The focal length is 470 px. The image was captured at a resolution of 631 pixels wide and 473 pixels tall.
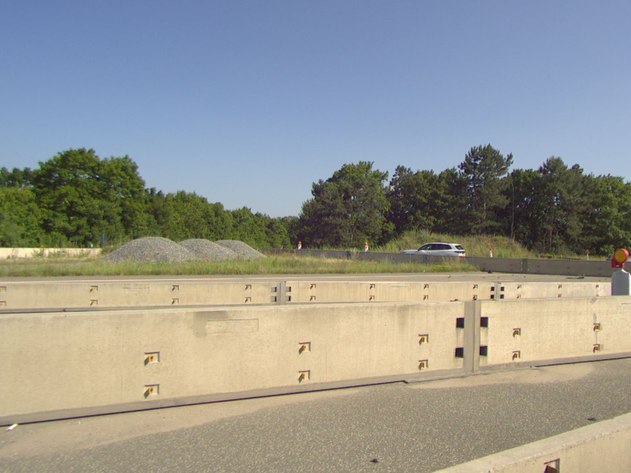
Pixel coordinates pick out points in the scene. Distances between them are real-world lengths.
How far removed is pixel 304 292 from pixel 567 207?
58572mm

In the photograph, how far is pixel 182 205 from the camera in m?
74.2

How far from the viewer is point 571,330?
6.46 m

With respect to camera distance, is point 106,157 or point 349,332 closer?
point 349,332

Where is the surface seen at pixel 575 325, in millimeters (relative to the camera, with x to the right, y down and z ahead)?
(3599, 1185, 6531)

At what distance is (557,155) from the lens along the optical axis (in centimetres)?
4925

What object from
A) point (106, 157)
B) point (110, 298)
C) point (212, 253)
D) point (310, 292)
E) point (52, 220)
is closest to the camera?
point (110, 298)

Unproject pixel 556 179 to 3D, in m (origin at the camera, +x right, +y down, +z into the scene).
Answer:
(24.21, -5.51, 47.59)

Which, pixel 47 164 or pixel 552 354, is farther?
pixel 47 164

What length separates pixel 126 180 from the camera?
52477mm

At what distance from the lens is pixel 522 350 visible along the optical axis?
612 centimetres

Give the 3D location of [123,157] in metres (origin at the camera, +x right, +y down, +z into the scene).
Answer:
(-22.20, -8.80, 54.63)

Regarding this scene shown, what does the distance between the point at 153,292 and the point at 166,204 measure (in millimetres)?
63838

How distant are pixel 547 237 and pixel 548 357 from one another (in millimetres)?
49893

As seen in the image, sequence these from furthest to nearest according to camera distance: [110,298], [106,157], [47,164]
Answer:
[106,157]
[47,164]
[110,298]

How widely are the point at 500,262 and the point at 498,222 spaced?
24.2 m

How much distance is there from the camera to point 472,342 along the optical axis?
5.78 m

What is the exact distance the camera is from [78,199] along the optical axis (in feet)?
161

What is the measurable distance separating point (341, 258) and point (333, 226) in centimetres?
2427

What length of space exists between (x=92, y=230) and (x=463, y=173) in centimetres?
3985

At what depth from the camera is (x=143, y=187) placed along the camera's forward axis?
55.6 metres

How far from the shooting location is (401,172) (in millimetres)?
65284

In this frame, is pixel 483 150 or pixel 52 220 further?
pixel 483 150
